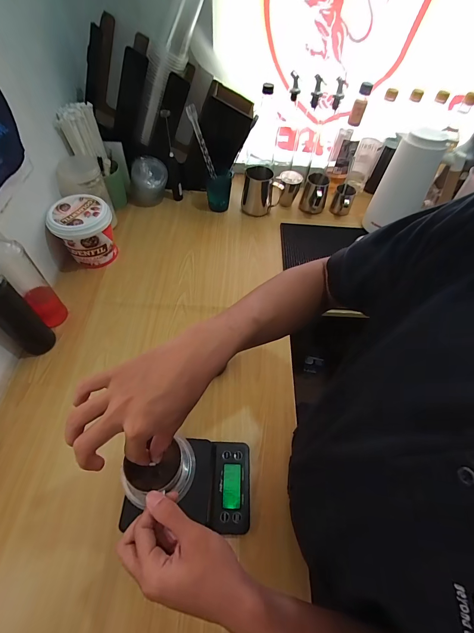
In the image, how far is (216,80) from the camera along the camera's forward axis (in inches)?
31.03

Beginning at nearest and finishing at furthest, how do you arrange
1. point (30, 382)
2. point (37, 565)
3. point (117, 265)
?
point (37, 565)
point (30, 382)
point (117, 265)

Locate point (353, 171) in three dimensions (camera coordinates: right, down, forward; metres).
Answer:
(0.374, -0.466, 0.960)

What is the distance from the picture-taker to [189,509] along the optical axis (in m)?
0.46

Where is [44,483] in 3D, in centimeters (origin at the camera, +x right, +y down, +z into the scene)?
(-30.7, 26.7, 47.7)

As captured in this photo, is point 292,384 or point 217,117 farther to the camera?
point 217,117

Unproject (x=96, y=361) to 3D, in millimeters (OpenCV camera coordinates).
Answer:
(-296, 95, 628)

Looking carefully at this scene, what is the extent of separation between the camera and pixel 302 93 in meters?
0.77

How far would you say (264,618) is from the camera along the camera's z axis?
263 millimetres

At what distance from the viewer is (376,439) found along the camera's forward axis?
0.26 metres

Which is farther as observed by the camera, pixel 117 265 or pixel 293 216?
pixel 293 216

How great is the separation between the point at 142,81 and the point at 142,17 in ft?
0.41

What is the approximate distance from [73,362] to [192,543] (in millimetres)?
458

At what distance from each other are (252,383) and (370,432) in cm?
34.7

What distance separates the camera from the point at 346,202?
85.4 cm

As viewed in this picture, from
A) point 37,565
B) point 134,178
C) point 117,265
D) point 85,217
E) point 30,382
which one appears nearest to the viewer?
point 37,565

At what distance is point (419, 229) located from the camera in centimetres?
28.9

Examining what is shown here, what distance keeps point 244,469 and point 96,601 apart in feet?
0.85

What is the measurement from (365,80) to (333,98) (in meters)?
0.09

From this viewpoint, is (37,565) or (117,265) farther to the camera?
(117,265)

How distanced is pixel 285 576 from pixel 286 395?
273 mm

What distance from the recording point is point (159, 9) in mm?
673

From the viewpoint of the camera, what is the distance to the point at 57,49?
2.245 feet
